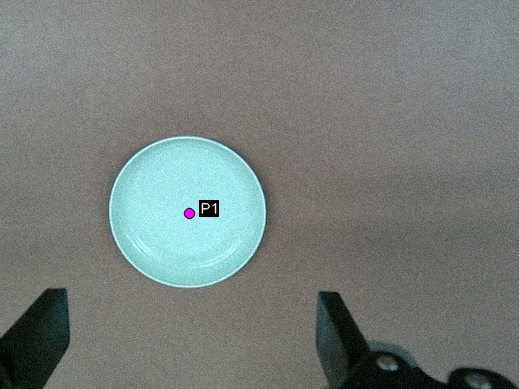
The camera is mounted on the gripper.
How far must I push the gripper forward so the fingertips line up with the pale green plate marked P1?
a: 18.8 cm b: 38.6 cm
b
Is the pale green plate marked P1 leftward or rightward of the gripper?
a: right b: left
b
